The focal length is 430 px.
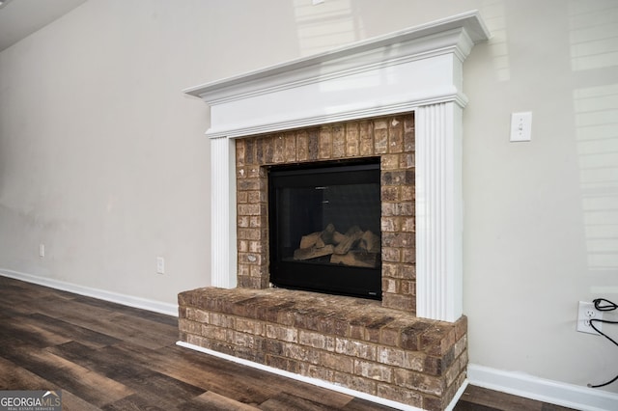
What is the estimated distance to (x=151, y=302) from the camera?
3162 mm

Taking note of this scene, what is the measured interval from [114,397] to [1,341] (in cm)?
117

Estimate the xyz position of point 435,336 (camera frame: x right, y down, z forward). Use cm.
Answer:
(46, 48, 159)

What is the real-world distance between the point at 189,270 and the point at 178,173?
673mm

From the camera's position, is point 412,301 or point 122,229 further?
point 122,229

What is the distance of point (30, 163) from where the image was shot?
4504mm

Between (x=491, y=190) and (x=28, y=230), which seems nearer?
(x=491, y=190)

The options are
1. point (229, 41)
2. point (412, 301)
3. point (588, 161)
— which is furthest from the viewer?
point (229, 41)

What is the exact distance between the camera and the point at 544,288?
171cm

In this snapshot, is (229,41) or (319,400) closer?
(319,400)

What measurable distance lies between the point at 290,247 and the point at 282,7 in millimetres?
1367

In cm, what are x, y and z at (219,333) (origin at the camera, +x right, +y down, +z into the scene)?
(-46, 66, 224)

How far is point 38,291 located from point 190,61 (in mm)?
2565

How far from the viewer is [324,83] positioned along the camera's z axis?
2.11 meters

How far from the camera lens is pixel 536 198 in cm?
173

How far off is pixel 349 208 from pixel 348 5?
1.04 meters

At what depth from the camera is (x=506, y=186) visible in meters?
1.79

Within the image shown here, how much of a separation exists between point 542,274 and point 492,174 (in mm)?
445

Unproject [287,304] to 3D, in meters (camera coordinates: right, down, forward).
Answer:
(-0.10, 0.48, 2.09)

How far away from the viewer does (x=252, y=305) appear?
2107mm

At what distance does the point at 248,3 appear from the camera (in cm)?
261

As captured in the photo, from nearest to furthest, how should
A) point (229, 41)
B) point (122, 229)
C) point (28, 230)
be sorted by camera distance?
point (229, 41) → point (122, 229) → point (28, 230)

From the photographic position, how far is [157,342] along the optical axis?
242cm
